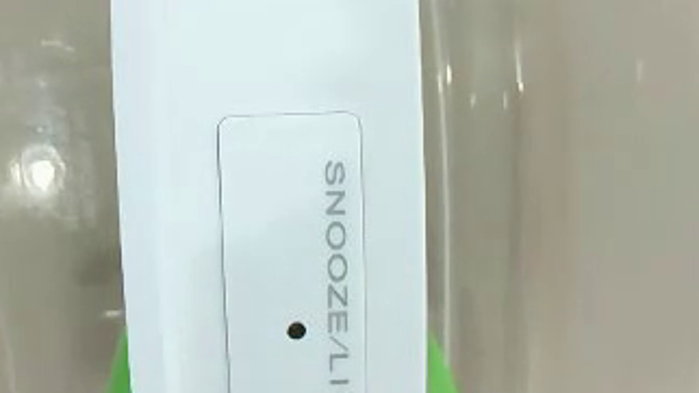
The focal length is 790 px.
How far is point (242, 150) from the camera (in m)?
0.106
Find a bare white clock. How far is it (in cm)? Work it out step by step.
Location: (263, 315)
Edge pixels: (124, 267), (423, 257)
Apparent span = √((423 - 124)² + (267 - 257)²) = 299 px
Real span ≈ 4.2 cm
Depth = focal length · real span / apparent span = 790 · 4.2 / 299 = 11.1 cm
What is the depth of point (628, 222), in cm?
16.6
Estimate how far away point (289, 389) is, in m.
0.108
